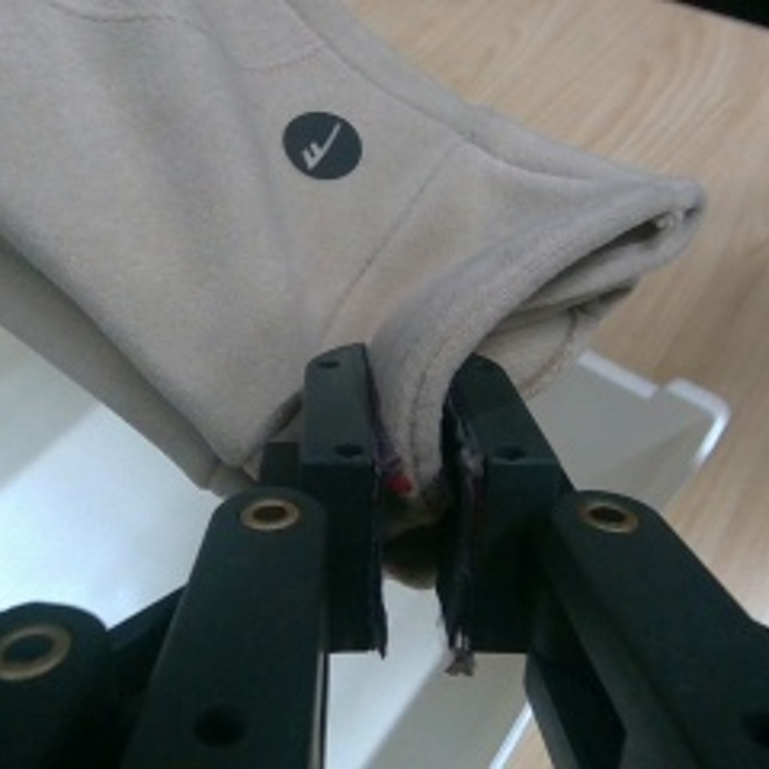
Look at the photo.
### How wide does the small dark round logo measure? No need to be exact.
18 mm.

